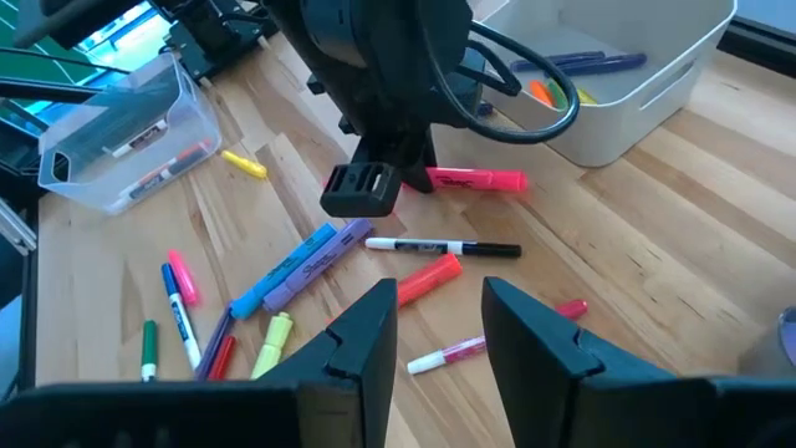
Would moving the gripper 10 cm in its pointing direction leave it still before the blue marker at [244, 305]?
Yes.
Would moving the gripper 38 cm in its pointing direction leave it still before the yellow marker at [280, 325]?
No.
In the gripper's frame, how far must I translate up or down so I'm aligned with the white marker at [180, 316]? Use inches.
The gripper should go 6.4 in down.
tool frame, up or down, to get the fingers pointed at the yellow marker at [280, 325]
The gripper should go down.
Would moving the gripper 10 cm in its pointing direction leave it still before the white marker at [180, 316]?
Yes.
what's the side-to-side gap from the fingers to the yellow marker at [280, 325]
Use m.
It's 0.118 m left.
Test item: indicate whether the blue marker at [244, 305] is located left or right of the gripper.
Left, I think.
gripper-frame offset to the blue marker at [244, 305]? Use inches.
It's 6.2 in left, 5.5 in down and 8.6 in forward in the gripper's frame.
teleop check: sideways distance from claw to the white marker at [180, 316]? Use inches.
I'd say 9.0 in left.
